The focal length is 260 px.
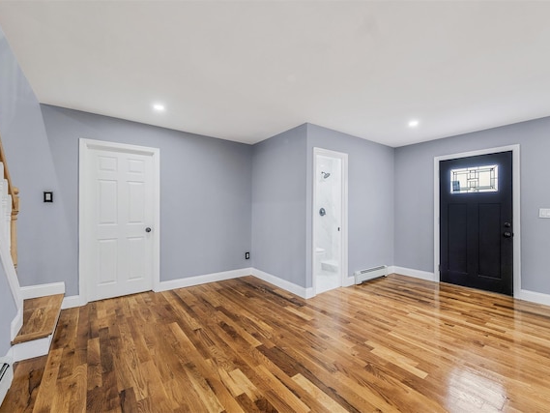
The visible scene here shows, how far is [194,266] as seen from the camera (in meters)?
4.23

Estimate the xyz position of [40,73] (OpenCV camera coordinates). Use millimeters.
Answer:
(-2184, -1233, 2440)

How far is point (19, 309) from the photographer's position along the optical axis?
239 centimetres

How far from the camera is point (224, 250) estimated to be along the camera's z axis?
456cm

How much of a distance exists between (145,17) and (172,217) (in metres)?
2.82

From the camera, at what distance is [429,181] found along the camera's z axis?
14.6 feet

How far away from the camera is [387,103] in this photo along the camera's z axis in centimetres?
298

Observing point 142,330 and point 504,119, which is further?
point 504,119

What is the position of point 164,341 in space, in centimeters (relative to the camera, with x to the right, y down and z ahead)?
(-104, 128, 246)

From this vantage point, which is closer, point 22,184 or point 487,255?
point 22,184

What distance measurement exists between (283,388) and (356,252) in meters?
2.88

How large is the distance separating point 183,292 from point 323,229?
3023 millimetres

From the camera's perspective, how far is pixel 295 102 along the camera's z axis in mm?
2956

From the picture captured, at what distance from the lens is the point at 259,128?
3932 mm

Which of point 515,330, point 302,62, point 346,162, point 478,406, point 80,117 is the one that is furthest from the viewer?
point 346,162

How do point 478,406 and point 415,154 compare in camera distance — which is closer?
point 478,406

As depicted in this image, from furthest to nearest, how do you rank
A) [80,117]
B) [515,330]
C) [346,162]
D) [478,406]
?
1. [346,162]
2. [80,117]
3. [515,330]
4. [478,406]

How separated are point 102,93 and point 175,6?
173 cm

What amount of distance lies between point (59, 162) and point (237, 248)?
2.79 metres

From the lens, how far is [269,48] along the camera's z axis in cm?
199

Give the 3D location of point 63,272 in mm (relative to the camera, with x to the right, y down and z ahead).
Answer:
(-2606, 810, 3225)

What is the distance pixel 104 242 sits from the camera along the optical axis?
11.7 ft

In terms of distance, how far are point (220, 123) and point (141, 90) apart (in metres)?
1.18
